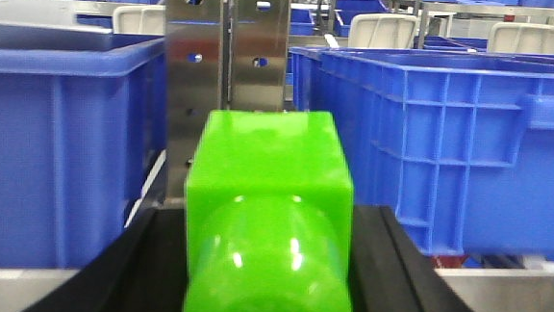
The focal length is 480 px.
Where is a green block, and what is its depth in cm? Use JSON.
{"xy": [267, 158], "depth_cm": 9.3}
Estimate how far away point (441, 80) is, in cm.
36.3
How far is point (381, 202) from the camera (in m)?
0.429
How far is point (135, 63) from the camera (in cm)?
36.4
